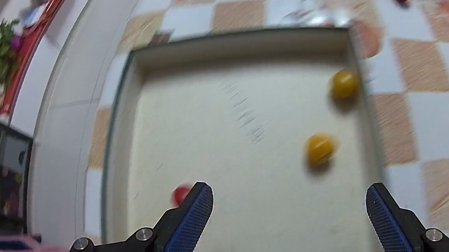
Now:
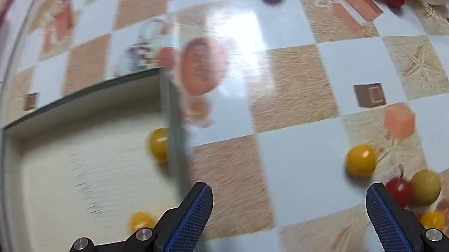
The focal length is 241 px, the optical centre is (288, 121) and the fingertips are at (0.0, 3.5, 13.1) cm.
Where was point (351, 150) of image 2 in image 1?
out of view
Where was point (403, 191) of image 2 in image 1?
out of view
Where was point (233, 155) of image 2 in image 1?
[389, 104]
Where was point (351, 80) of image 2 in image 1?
out of view
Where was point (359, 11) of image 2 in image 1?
out of view
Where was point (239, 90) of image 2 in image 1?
[390, 60]
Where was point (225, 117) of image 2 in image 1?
[383, 77]
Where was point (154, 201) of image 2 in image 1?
[326, 130]
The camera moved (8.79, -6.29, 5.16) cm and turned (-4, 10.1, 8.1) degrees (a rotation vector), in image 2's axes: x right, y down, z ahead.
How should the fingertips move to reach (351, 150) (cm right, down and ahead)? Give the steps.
Match in image 1: out of view, so can't triangulate
Depth ≈ 15.7 cm
Right of the camera = (x − centre x) × depth / focal length = (351 − 288) × 15.7 / 241 = 4.1 cm
Down from the camera = (y − centre y) × depth / focal length = (150 − 121) × 15.7 / 241 = 1.9 cm
Offset = (right, down, depth) − fingertips = (4.1, 1.9, 15.7) − (0.0, 3.5, 13.1) = (4.1, -1.6, 2.6) cm
Would closing now pinch that exact spot? no
